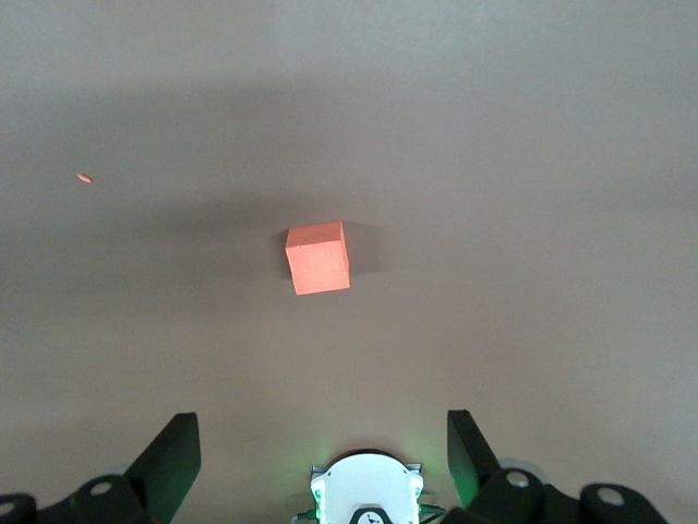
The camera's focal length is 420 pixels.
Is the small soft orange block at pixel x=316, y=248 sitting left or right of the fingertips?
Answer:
left
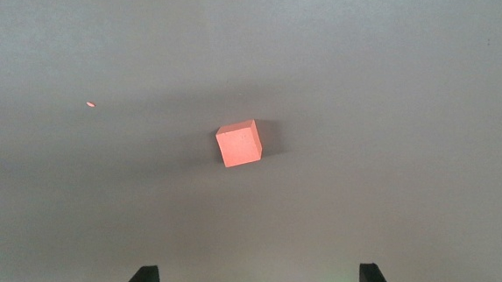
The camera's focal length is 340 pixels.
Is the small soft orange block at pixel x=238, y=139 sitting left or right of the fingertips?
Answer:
left
